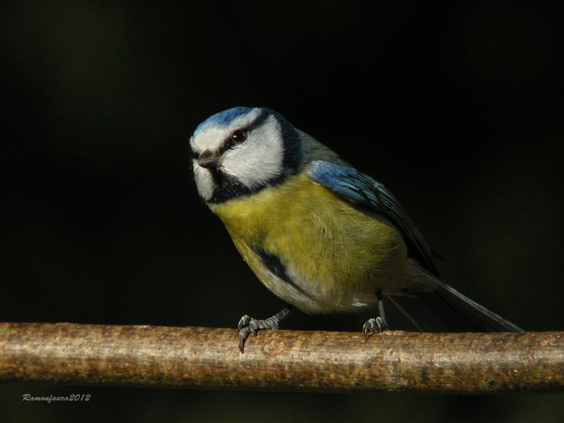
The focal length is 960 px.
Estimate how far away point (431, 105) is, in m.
0.335
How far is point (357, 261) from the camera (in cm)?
24.4
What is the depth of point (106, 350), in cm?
22.7
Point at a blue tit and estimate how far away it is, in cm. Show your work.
Location: (319, 228)
Edge pixels: (192, 135), (519, 330)
Size in the image = √((519 − 192)² + (330 − 135)²) = 381 px
Real size ≈ 9.8 cm
Distance from the camera = focal length × real size ÷ size in the image = 960 × 9.8 ÷ 381 = 24.7 cm
